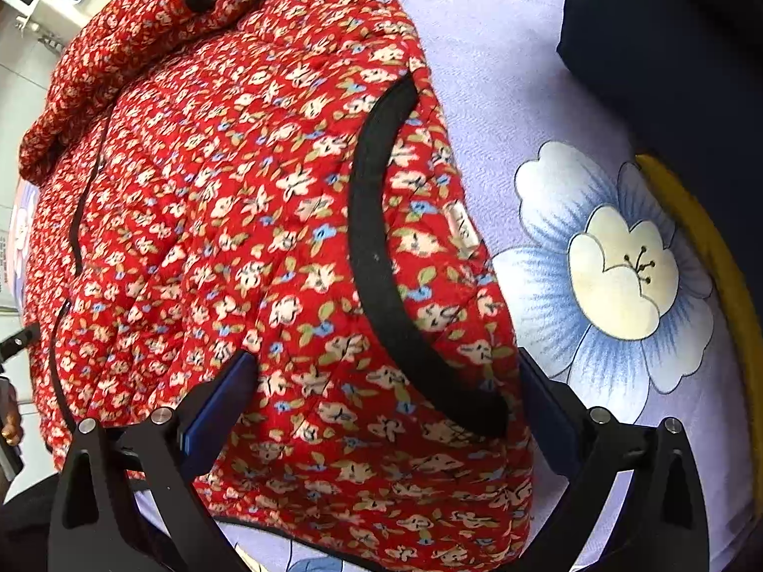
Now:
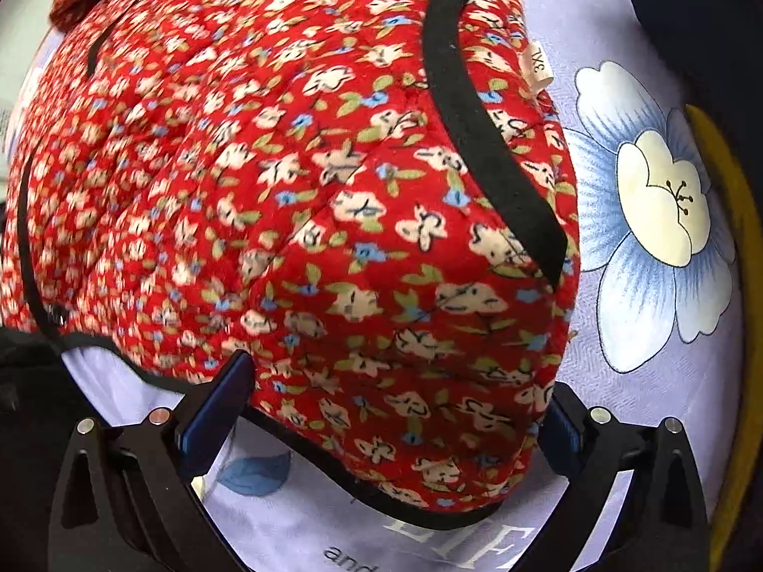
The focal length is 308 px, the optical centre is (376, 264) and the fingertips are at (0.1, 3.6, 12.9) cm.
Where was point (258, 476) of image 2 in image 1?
[318, 570]
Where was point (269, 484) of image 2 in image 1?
out of view
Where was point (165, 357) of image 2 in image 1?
[217, 505]
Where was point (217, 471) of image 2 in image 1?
[285, 571]
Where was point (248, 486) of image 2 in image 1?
out of view
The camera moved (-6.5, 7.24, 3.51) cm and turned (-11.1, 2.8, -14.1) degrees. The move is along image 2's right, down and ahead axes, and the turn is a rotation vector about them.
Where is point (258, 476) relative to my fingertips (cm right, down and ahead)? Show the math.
Match in image 1: (318, 570)
Lens distortion: too large to triangulate
Depth by eye ~ 14.1 cm
Right of the camera ~ -7.0 cm
Down from the camera ~ 12.7 cm
Offset = (right, down, depth) - fingertips = (-7.0, 12.7, 14.1) - (0.1, 3.6, 12.9) = (-7.1, 9.1, 1.2) cm
Is that point where the fingertips would close? no
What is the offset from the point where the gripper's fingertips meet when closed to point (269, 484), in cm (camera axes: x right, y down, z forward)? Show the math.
Match in image 1: out of view, so can't triangulate
Depth by eye ~ 13.9 cm
Right of the camera ~ -6.3 cm
Down from the camera ~ 13.0 cm
Offset = (right, down, depth) - fingertips = (-6.3, 13.0, 13.9) - (0.1, 3.6, 12.9) = (-6.4, 9.4, 1.0) cm
Is that point where the fingertips would close? no
